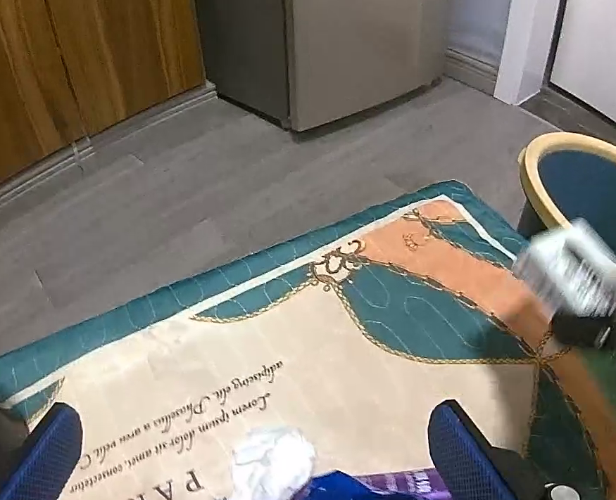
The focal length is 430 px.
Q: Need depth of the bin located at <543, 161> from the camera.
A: 420 mm
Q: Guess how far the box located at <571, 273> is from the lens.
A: 195 mm
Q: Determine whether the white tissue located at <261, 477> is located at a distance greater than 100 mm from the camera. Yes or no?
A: yes
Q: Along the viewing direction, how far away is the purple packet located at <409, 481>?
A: 191 mm
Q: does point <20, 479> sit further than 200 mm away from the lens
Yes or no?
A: no
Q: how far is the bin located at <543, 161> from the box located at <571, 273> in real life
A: 279 mm
